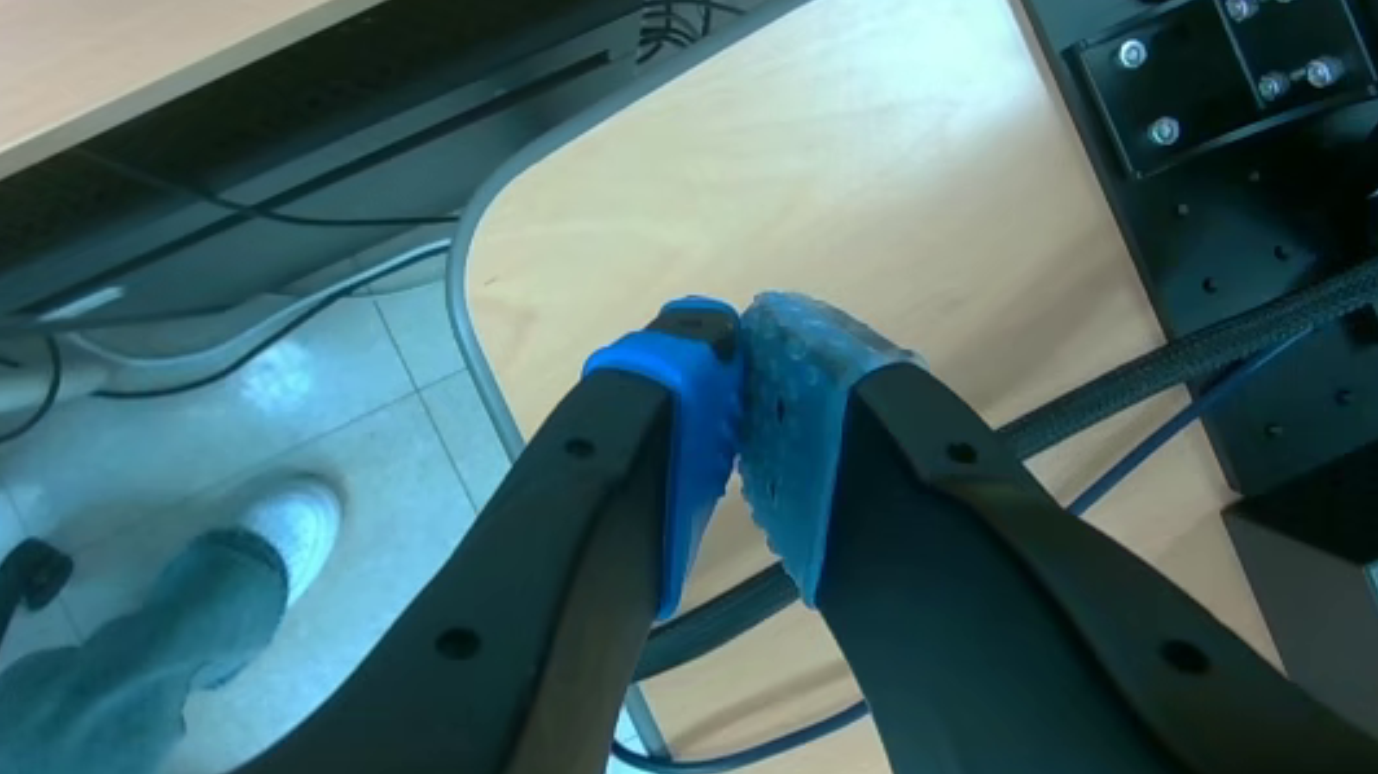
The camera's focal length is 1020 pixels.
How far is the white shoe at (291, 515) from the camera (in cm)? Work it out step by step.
True size ≈ 9.9 cm
Edge pixels: (273, 485), (321, 565)
Size in pixels = √((321 − 273)² + (565 − 485)²) = 93 px
Distance = focal length × true size / size in pixels = 1020 × 9.9 / 93 = 108.6 cm
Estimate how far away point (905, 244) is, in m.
0.379
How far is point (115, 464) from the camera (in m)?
1.086
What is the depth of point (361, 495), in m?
1.093
